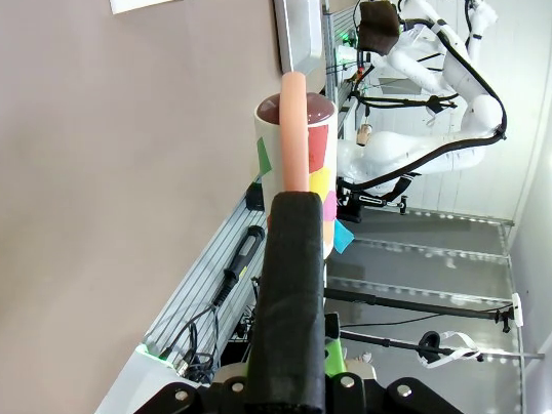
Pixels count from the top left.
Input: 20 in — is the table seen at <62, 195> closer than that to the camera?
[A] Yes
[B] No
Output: A
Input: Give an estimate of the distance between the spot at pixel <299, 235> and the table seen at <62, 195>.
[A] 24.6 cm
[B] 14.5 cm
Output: A
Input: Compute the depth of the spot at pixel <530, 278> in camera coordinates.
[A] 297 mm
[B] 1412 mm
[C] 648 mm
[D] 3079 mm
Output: D
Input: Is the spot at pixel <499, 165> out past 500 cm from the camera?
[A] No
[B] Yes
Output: A
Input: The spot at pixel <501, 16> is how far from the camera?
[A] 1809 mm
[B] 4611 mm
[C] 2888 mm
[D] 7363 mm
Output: C
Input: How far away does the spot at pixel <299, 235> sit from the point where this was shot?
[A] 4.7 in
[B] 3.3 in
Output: A
